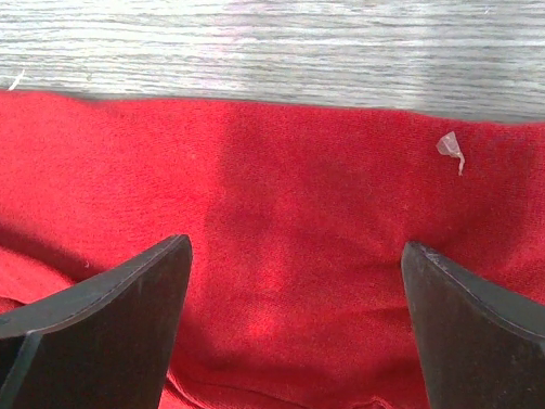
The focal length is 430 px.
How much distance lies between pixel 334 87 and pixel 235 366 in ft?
0.383

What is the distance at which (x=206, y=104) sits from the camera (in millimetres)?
167

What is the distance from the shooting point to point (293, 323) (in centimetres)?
16.3

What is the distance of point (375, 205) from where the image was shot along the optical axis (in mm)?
146

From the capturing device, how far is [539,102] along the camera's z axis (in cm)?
12.7

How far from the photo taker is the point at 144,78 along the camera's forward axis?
178 mm

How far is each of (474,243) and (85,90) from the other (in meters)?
0.170

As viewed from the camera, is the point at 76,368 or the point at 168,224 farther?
the point at 168,224

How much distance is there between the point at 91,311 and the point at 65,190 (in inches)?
5.37

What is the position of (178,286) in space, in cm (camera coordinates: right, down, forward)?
(-3.0, 2.7, 14.1)

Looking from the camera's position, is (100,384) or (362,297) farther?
(362,297)

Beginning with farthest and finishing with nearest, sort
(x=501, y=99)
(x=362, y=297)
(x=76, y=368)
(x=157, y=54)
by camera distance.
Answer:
(x=157, y=54) → (x=362, y=297) → (x=501, y=99) → (x=76, y=368)

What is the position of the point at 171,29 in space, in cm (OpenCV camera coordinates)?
(-4.0, -6.9, 17.0)

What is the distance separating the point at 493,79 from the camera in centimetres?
13.1

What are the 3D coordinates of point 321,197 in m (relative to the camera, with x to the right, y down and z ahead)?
(0.018, -0.002, 0.152)

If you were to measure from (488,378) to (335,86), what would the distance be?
0.345 ft

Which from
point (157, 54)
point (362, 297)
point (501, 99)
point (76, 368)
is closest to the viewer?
point (76, 368)

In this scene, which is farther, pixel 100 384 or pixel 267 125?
pixel 267 125

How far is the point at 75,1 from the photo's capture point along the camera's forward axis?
184 mm

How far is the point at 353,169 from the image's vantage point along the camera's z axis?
0.484 ft

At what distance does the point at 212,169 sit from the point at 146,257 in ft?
0.173

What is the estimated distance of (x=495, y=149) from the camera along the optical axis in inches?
5.12
